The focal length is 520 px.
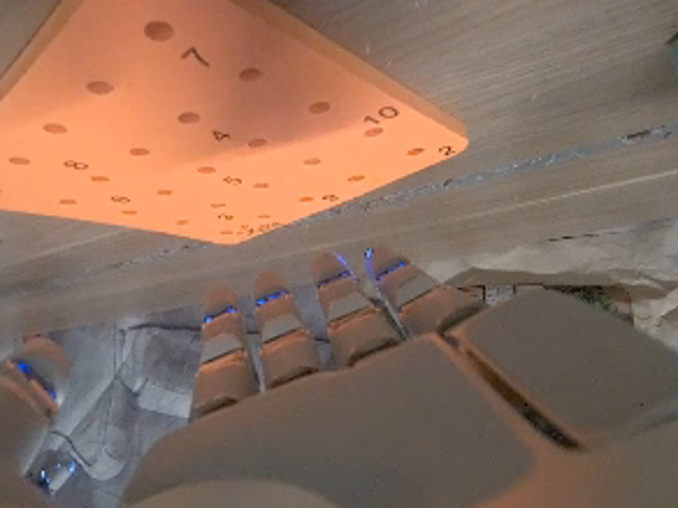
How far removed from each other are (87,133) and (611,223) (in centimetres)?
47.7

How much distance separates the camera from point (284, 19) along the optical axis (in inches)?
7.40

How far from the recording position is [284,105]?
0.780ft

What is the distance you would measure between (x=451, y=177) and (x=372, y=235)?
14.9 centimetres

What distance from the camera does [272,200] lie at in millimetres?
365

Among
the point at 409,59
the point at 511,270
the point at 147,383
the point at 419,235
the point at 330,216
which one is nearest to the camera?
the point at 409,59

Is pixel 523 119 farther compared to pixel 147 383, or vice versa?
pixel 147 383

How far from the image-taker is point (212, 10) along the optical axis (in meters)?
0.174

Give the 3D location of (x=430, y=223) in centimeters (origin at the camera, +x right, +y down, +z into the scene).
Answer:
(8.0, -2.5, 48.6)

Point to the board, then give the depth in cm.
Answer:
[200, 93], 22.2 cm

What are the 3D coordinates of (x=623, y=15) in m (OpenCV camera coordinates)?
(0.108, -0.085, 0.214)

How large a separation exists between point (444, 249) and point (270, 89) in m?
0.397

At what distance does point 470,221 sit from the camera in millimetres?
487

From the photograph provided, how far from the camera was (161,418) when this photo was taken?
736 mm

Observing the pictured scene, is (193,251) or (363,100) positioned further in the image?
(193,251)

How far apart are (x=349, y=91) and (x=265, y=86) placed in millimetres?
37

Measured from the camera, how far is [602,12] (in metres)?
0.211

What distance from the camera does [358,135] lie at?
27.5cm
